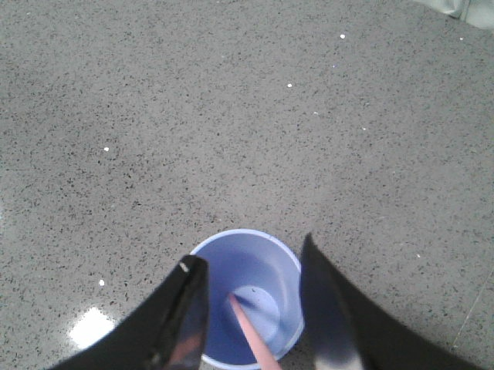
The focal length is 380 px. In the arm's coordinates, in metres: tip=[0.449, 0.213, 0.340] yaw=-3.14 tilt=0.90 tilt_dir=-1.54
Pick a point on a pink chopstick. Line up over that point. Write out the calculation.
Pink chopstick: at (265, 352)
Spot straight below the gripper: (261, 326)
Error right in the image ≈ 0.002 m
Error up in the image ≈ -0.015 m
Image right, in the arm's axes = (cos(yaw), sin(yaw)) = (cos(-3.14), sin(-3.14)) = (-1.000, -0.002)
Image up, in the arm's axes = (-sin(yaw), cos(yaw)) = (0.002, -1.000)
Move = error right * image right + error up * image up = 0.002 * (-1.000, -0.002) + (-0.015) * (0.002, -1.000) = (-0.002, 0.015) m
Goal = tip + move = (0.449, 0.213) + (-0.002, 0.015) = (0.447, 0.228) m
Length of the move = sqrt((-0.002)^2 + 0.015^2) = 0.015 m
Lined up before moving (within 0.02 m)? 0.015 < 0.02, so yes
